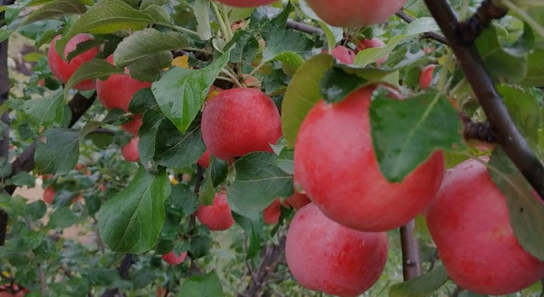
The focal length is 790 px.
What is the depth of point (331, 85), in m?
0.40
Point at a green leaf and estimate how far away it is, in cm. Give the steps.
Position in the image: (411, 131)
Opposite edges: (374, 145), (456, 113)
Apparent size = sqrt((456 - 374)^2 + (145 - 113)^2) = 88 px
Real size ≈ 4.1 cm
Depth = focal length * real size / apparent size = 790 * 4.1 / 88 = 36.8 cm
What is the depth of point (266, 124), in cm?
63.6
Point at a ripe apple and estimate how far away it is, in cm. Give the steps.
Position in the image: (357, 169)
Opposite edges: (303, 122), (413, 217)
Apparent size = sqrt((413 - 303)^2 + (217 - 122)^2) = 145 px
Real size ≈ 7.3 cm
Depth = focal length * real size / apparent size = 790 * 7.3 / 145 = 39.8 cm
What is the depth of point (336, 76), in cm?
40.0
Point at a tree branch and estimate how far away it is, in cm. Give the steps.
Position in the image: (410, 252)
Opposite edges: (408, 222), (412, 278)
Apparent size = sqrt((412 - 408)^2 + (278 - 222)^2) = 56 px
Real size ≈ 5.1 cm
Depth = focal length * real size / apparent size = 790 * 5.1 / 56 = 71.9 cm
